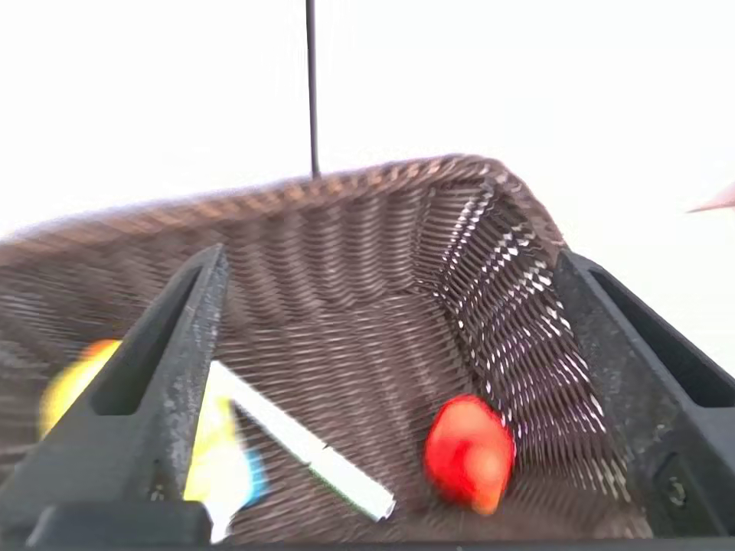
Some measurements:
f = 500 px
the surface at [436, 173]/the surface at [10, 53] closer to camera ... the surface at [10, 53]
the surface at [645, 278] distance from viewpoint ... 36.6 cm
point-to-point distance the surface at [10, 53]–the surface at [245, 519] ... 23.6 cm
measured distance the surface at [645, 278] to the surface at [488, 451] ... 20.3 cm
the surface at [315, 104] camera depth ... 22.7 cm
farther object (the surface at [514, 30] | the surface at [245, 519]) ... the surface at [245, 519]
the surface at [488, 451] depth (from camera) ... 25.3 cm
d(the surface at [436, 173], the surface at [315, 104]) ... 7.6 cm
